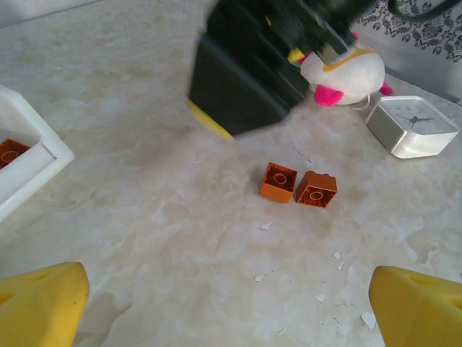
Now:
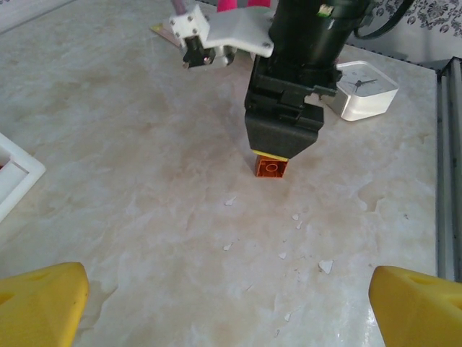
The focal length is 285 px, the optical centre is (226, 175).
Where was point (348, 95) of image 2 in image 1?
[404, 131]
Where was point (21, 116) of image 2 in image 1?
[56, 97]
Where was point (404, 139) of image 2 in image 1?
[459, 188]
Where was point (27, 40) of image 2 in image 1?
[75, 25]
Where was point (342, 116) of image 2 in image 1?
[392, 152]
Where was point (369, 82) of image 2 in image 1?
[424, 119]
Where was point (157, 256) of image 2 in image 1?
[181, 276]
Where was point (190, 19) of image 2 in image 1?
moved
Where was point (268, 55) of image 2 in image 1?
moved
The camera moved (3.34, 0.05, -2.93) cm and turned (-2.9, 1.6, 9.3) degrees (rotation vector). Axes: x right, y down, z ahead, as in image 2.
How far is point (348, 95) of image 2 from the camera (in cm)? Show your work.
In image 1: (404, 131)
Lens distortion: small
Corrected for the turn = (404, 131) rotated by (2.9, -1.6, -9.3) degrees = (385, 89)
Parallax in x = 385 - 348 = 37 px
Pixels from centre = 385 - 226 = 159 px
Depth = (focal length * move right - pixels from centre * move ahead) / parallax = (285 * 3.34 - 159 * (-2.93)) / 37 = (951.9 - (-465.87)) / 37 = 1417.77 / 37 = 38.3 cm
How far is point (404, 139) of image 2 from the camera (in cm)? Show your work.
In image 1: (459, 188)
Lens distortion: small
Corrected for the turn = (459, 188) rotated by (2.9, -1.6, -9.3) degrees = (444, 137)
Parallax in x = 444 - 404 = 40 px
Pixels from centre = 444 - 226 = 218 px
Depth = (focal length * move right - pixels from centre * move ahead) / parallax = (285 * 3.34 - 218 * (-2.93)) / 40 = (951.9 - (-638.74)) / 40 = 1590.64 / 40 = 39.8 cm
